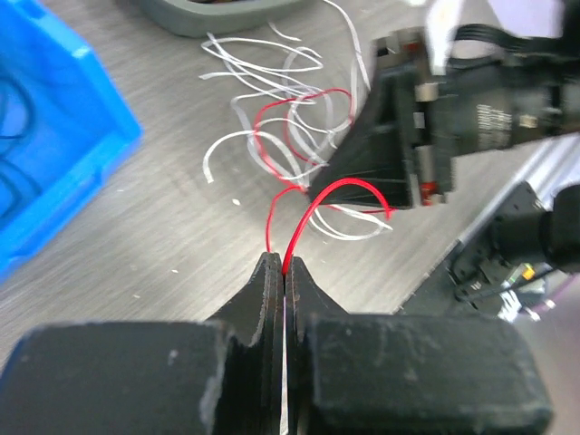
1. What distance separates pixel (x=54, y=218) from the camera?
Around 8.8 inches.
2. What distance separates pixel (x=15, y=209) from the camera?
Around 9.9 inches.
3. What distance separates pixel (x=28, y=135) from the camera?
Around 10.3 inches.
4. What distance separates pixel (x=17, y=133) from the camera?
Around 10.1 inches.
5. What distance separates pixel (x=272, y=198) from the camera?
Around 13.3 inches.
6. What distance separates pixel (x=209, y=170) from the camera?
Around 12.5 inches.
